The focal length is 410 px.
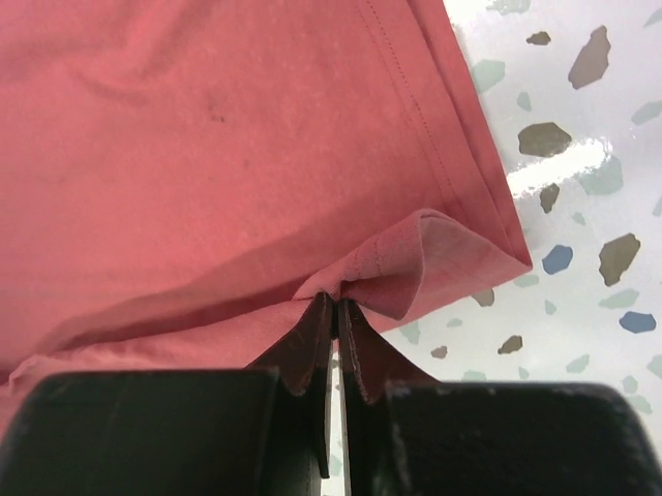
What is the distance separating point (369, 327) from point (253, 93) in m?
0.144

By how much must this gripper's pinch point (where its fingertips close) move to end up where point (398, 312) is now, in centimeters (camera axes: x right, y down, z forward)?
(2.4, 0.4, 0.6)

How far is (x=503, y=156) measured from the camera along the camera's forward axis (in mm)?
184

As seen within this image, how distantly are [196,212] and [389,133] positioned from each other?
11.9cm

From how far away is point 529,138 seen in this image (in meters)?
0.178

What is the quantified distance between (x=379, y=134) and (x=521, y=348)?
0.136 meters

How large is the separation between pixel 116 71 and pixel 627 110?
0.244m

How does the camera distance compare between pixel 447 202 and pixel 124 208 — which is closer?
pixel 447 202

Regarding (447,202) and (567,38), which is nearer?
(567,38)

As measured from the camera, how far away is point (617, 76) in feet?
0.532

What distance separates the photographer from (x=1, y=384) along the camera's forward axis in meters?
0.347

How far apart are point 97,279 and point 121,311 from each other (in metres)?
0.027

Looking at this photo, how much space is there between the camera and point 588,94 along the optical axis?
0.167 m

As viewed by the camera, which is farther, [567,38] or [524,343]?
[524,343]

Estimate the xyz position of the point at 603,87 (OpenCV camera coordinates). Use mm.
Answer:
(108, -68, 164)

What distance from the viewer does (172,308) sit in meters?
0.266

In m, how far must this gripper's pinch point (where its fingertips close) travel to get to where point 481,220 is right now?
0.091

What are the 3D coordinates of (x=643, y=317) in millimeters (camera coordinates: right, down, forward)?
(149, 31, 196)

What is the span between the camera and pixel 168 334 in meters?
0.274

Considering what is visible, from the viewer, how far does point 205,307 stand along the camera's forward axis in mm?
259

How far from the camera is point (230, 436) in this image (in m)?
0.031

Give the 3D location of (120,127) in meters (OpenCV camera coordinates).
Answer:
(-0.122, -0.071, 0.225)

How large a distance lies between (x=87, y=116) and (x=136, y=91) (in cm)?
3.7

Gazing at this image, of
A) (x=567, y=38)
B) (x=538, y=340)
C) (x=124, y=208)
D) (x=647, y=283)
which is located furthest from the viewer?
(x=124, y=208)

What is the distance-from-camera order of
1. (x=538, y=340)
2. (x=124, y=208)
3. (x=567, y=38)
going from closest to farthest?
(x=567, y=38)
(x=538, y=340)
(x=124, y=208)

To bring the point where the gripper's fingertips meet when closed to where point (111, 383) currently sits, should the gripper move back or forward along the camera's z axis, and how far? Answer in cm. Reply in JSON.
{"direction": "back", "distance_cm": 11.6}

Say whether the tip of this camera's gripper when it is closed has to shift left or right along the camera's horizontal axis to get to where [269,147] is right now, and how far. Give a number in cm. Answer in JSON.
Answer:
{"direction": "left", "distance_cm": 3.4}
